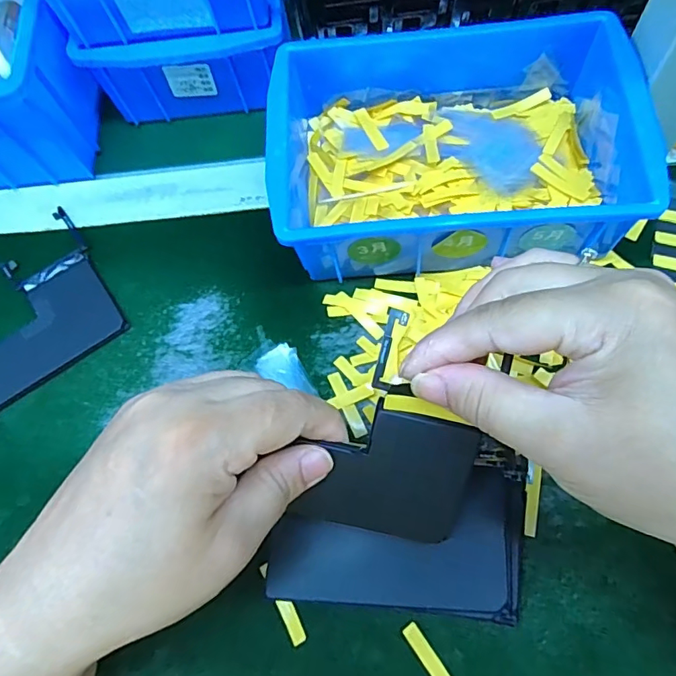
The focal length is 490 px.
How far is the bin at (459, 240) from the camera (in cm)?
29.5
